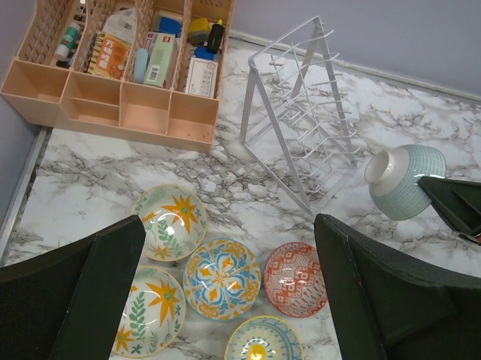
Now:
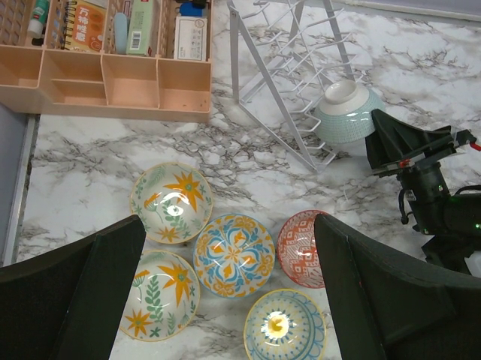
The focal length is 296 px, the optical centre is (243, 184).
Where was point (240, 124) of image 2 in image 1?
[238, 157]
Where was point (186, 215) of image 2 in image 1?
[179, 236]
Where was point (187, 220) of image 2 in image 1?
[180, 241]
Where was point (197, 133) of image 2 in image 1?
[197, 161]
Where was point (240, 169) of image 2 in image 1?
[234, 199]
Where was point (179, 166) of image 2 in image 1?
[179, 188]
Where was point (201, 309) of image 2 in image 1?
[184, 331]
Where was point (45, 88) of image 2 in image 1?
[64, 105]
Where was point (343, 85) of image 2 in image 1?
[334, 132]
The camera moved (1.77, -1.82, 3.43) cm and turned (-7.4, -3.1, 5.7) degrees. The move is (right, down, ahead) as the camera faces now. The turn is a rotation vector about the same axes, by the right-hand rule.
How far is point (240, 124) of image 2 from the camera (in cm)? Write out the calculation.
Same point in image 1: (238, 157)
Lens distortion: small
Without the rotation = (238, 157) rotated by (7.4, 3.1, -5.7) degrees = (249, 118)
Disparity in x = 249 - 240 = 9 px, too small to triangulate
Estimated depth ≈ 53.4 cm
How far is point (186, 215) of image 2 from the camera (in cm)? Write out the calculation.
Same point in image 1: (179, 236)
Lens distortion: small
Without the rotation = (179, 236) rotated by (7.4, 3.1, -5.7) degrees = (200, 202)
Disparity in x = 200 - 186 = 14 px
Pixels from centre = 200 - 243 = -43 px
Depth = (focal length × move right - pixels from centre × move ahead) / disparity = (296 × 1.77 - (-43) × 3.43) / 14 = (523.92 - (-147.49)) / 14 = 671.41 / 14 = 48.0 cm
